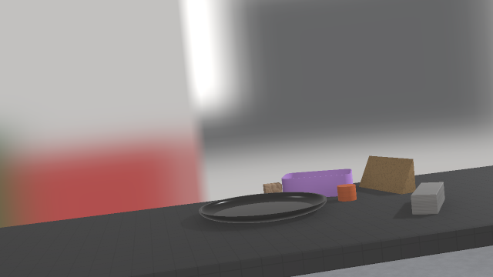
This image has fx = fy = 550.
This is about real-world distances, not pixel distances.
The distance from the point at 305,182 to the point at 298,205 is 10 cm.
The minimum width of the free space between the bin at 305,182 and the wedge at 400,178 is 2 cm.
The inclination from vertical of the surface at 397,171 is 27 degrees.
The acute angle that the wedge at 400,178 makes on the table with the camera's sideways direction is 70 degrees.
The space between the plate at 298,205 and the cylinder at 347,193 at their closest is 4 cm.
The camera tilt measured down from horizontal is 3 degrees.
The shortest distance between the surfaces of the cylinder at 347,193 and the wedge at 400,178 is 8 cm.
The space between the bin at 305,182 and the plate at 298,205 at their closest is 3 cm.
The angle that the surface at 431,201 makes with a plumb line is 0 degrees.
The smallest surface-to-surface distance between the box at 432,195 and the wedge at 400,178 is 8 cm.
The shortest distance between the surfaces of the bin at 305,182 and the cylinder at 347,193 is 3 cm.
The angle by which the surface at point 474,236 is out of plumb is 0 degrees.
